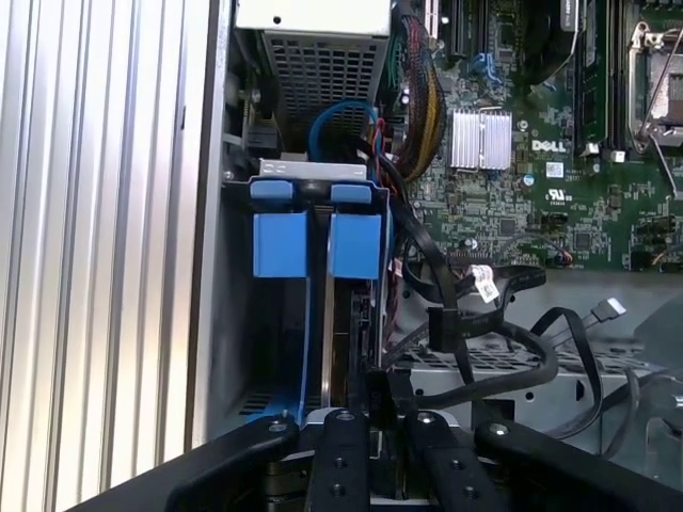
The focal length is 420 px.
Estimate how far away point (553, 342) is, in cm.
30.9
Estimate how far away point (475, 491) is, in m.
0.077
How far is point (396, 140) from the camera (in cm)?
29.1
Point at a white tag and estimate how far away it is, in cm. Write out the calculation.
Location: (482, 272)
Opposite edges: (478, 266), (493, 299)
Apparent size = √((493 − 478)² + (299 − 266)²) = 36 px
Real size ≈ 2.0 cm
Depth = focal length × real size / apparent size = 420 × 2.0 / 36 = 23.3 cm
